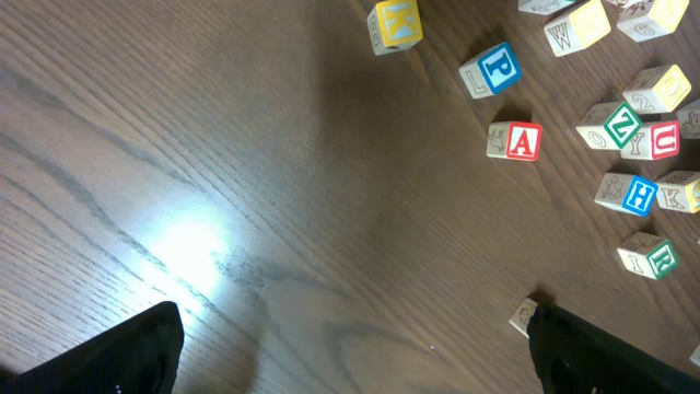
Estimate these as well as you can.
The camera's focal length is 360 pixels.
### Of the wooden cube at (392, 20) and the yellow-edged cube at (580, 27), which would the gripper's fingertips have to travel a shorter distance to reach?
the wooden cube

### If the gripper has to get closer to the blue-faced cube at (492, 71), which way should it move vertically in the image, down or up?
up

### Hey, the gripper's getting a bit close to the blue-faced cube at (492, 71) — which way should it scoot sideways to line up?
right

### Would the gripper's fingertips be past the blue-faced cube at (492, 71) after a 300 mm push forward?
yes

